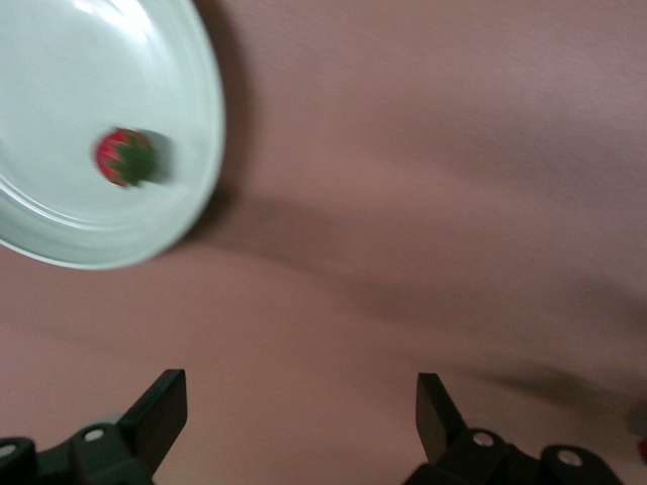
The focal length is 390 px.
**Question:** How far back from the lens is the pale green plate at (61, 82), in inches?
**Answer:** 8.5 in

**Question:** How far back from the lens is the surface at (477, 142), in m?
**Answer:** 0.212 m

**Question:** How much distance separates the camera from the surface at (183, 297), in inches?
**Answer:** 10.8 in

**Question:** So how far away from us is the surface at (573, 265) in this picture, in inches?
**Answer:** 9.3 in

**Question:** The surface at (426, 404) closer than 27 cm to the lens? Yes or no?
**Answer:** Yes

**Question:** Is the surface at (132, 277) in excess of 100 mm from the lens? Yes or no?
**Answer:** Yes

